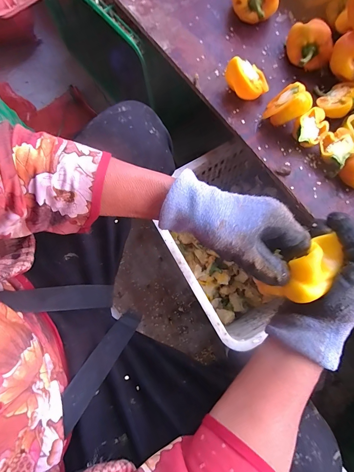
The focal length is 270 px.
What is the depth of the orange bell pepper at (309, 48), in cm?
47.5
